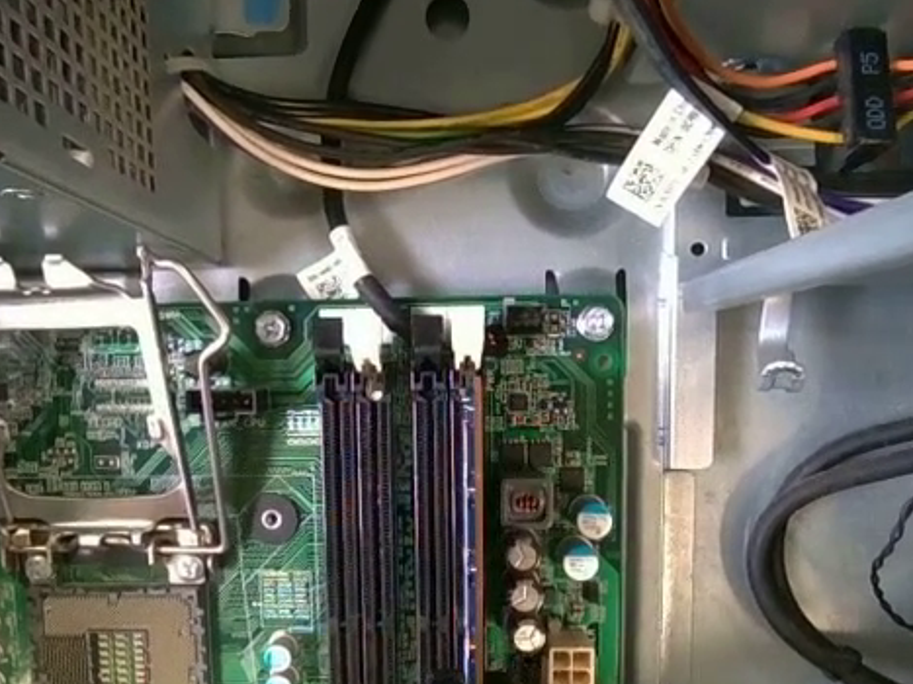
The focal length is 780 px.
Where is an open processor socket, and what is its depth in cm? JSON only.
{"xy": [116, 661], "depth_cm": 18.3}
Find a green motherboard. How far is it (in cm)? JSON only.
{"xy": [567, 428], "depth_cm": 17.5}
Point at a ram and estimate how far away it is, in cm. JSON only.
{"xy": [474, 546], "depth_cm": 15.9}
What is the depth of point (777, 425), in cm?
18.7
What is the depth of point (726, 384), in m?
0.186
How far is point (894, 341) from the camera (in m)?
0.183
